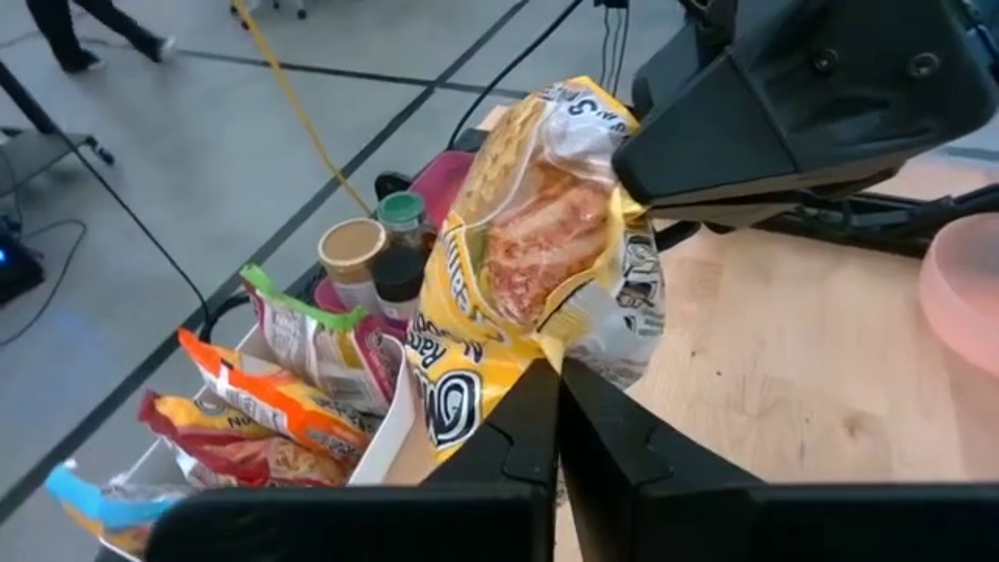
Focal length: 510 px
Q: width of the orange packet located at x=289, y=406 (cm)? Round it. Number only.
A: 4
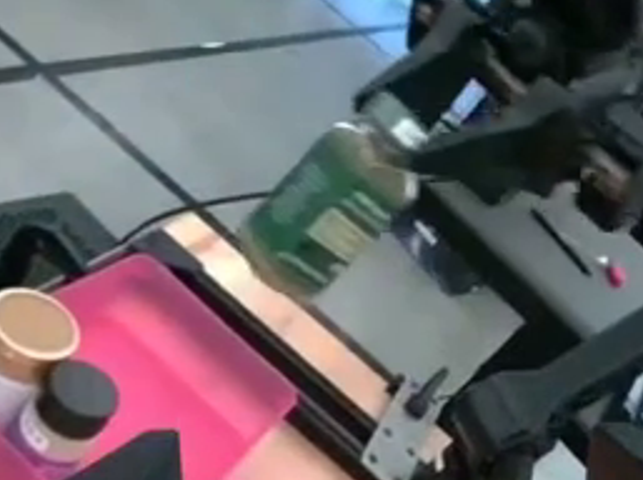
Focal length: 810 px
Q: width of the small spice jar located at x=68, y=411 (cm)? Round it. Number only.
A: 4
